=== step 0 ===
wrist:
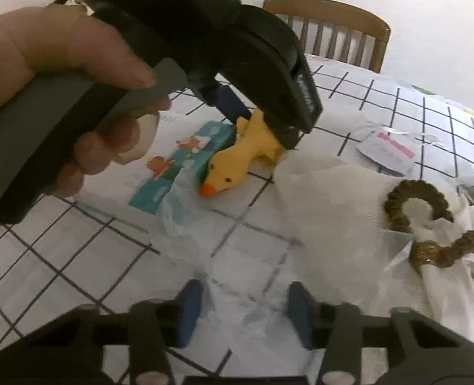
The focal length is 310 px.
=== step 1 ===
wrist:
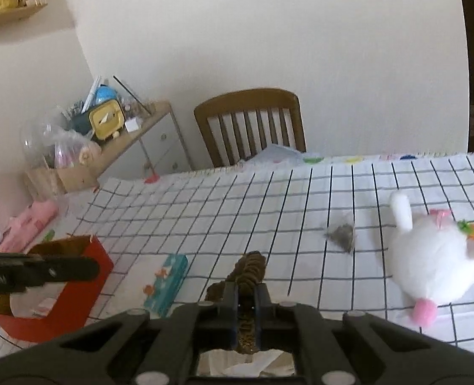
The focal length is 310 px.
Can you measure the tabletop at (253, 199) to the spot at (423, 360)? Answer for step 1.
From the tabletop at (253, 199) to the spot at (423, 360) it is 50.5 centimeters.

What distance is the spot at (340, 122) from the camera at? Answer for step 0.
The estimated depth of the spot at (340, 122) from the camera is 30.6 centimeters.

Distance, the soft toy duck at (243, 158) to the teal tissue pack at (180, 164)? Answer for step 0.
The vector from the soft toy duck at (243, 158) to the teal tissue pack at (180, 164) has a length of 4.6 centimeters.

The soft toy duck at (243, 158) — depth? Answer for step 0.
The depth of the soft toy duck at (243, 158) is 22.7 centimeters.

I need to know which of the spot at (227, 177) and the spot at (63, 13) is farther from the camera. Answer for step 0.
Checking the spot at (227, 177) against the spot at (63, 13), the farther from the camera turns out to be the spot at (227, 177).

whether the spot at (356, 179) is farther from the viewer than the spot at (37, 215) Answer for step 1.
No.

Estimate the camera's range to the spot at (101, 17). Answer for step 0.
From the lens, the spot at (101, 17) is about 10.8 centimeters away.

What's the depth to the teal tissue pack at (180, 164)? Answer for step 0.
The image puts the teal tissue pack at (180, 164) at a depth of 21.7 centimeters.

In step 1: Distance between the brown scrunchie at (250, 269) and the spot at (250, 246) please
The actual distance between the brown scrunchie at (250, 269) and the spot at (250, 246) is close to 30.4 centimeters.

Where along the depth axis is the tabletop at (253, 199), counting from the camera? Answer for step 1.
The tabletop at (253, 199) lies at roughly 55.9 centimeters from the camera.

